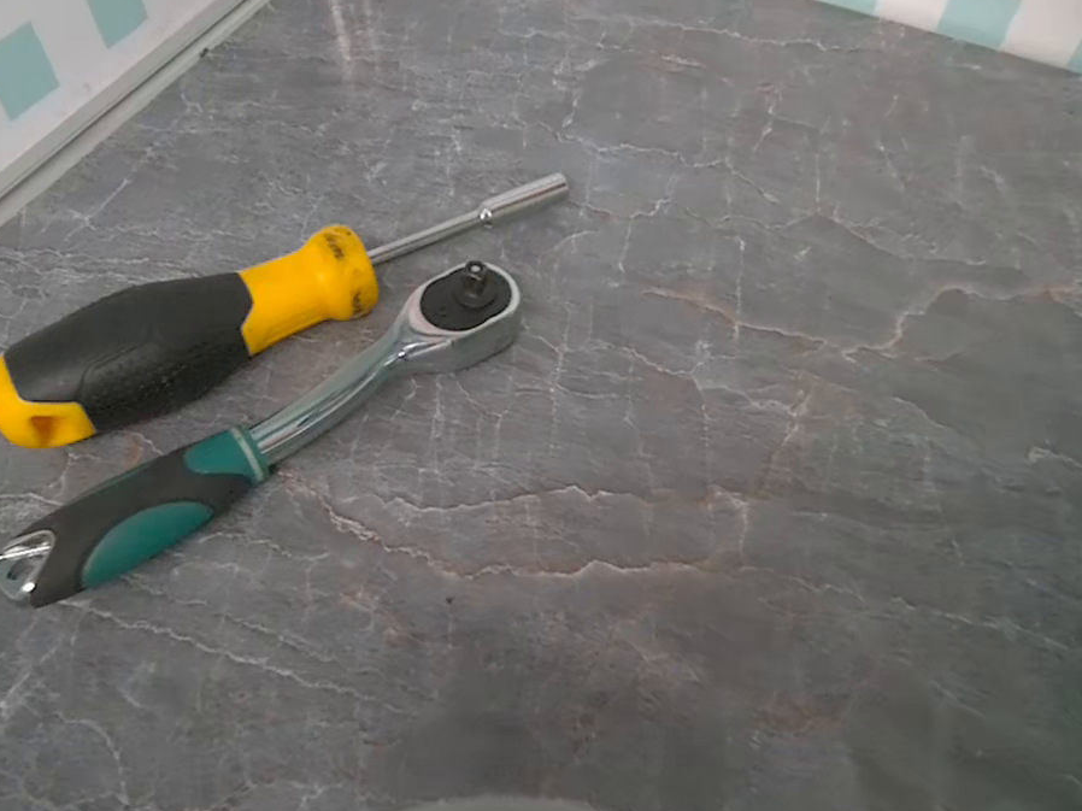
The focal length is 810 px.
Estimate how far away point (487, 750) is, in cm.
18.8
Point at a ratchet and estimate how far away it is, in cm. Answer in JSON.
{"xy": [141, 511], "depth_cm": 20.2}
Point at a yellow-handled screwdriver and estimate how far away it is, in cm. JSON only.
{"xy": [133, 354], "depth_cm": 21.3}
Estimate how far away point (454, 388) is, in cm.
24.3
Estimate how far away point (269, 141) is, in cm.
30.4
